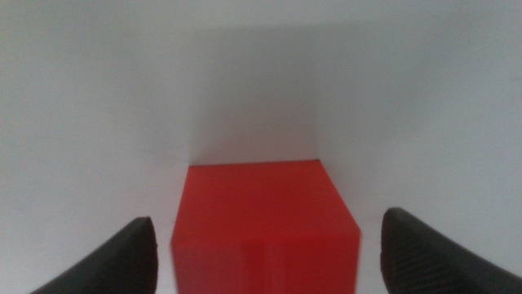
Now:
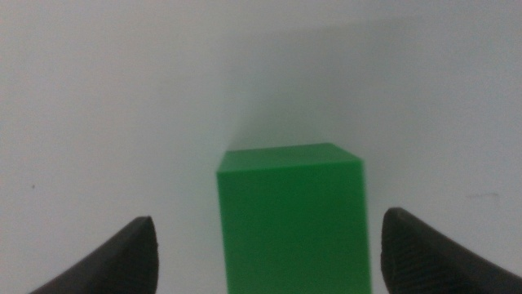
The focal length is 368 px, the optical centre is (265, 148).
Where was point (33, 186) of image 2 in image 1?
out of view
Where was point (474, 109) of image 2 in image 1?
out of view
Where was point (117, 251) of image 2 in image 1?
on the gripper
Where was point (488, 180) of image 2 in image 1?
out of view
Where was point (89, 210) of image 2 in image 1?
out of view
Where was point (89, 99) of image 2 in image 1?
out of view
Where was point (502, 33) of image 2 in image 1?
out of view
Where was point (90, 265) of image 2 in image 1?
on the gripper
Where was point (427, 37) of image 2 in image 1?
out of view
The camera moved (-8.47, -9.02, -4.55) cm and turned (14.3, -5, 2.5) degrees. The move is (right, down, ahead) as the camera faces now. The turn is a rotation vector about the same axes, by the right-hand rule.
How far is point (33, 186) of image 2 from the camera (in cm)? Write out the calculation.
In image 1: out of view, so can't triangulate
Depth by eye ≈ 16.8 cm
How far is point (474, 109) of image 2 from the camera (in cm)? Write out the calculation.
In image 1: out of view, so can't triangulate
Depth by eye ≈ 16.9 cm
